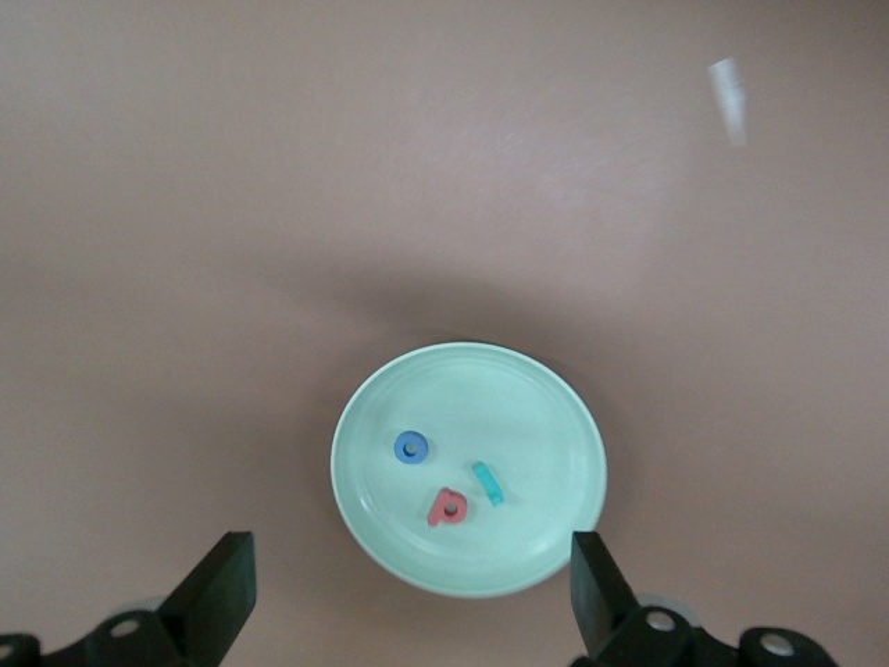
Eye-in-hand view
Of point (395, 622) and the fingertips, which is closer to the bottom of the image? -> point (395, 622)
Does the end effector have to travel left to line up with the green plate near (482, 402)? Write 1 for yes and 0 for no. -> 0
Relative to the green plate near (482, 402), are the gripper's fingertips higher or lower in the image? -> lower
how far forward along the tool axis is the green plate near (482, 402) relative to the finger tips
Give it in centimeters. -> 23.6cm
